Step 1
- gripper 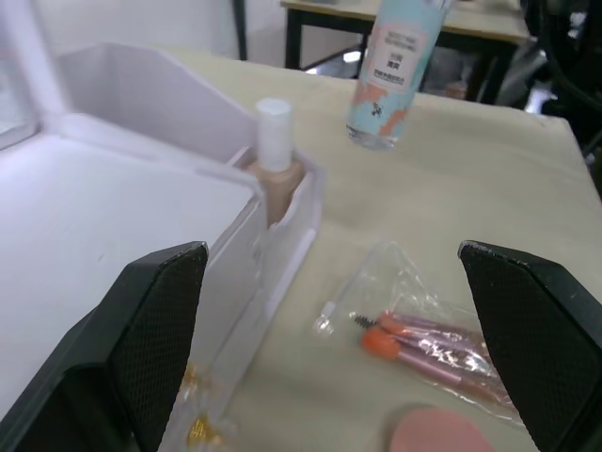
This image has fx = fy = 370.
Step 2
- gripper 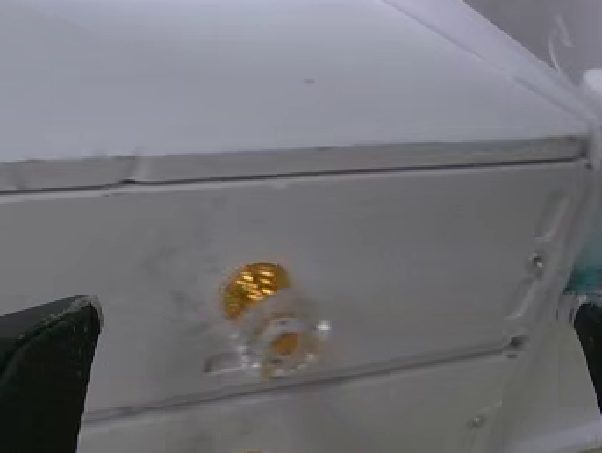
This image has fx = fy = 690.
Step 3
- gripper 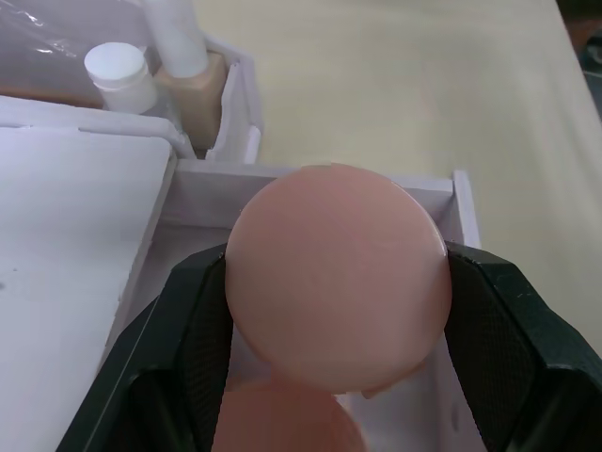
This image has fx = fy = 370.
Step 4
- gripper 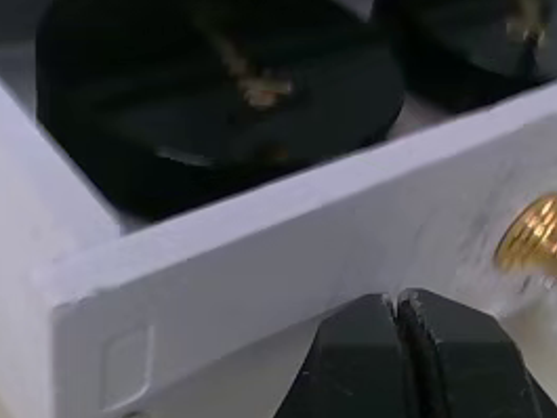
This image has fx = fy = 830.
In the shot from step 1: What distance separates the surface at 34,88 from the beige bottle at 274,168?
14.0 cm

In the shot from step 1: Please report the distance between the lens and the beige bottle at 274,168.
25.9 cm

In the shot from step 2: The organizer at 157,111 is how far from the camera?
12.7 cm

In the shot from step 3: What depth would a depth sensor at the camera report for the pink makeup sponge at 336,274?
8.6 cm

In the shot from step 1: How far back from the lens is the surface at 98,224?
14.2 cm

